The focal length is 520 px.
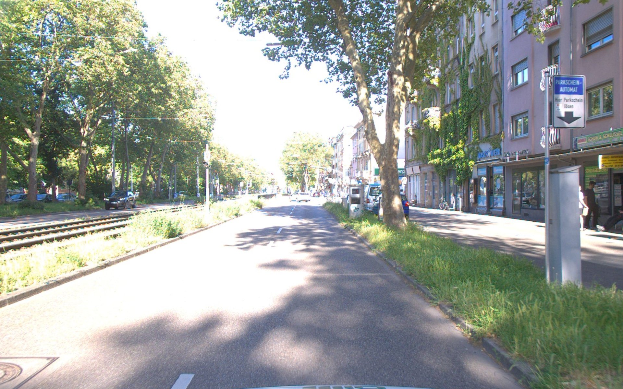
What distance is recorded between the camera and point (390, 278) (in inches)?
379

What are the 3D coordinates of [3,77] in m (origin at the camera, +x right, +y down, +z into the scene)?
(-21.49, -7.42, 35.92)

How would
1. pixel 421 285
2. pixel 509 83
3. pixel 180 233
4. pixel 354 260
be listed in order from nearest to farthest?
1. pixel 421 285
2. pixel 354 260
3. pixel 180 233
4. pixel 509 83

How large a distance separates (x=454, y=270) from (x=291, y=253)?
5.82 metres

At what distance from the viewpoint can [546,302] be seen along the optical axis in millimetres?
5950

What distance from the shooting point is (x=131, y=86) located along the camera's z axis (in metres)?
41.7

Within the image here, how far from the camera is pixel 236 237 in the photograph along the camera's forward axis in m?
18.1

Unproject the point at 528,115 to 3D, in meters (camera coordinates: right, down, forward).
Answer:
(11.57, -3.93, 28.63)

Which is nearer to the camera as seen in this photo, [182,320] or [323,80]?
[182,320]

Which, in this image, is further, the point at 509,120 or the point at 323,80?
the point at 509,120

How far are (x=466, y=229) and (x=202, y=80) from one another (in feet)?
184

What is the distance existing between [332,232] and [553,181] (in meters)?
13.9

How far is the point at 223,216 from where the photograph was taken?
27910 millimetres

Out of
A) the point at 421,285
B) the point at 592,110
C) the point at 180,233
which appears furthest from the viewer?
the point at 180,233

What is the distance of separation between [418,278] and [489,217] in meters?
23.8

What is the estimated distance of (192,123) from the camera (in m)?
68.0

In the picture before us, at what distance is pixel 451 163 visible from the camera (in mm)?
42882

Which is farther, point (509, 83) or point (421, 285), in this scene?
point (509, 83)

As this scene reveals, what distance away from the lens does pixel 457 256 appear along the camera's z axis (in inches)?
365

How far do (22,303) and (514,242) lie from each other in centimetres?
1471

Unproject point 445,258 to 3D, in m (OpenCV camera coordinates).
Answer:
(2.20, 1.08, 8.90)

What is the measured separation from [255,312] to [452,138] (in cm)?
3855

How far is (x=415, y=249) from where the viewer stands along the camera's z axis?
37.4 ft
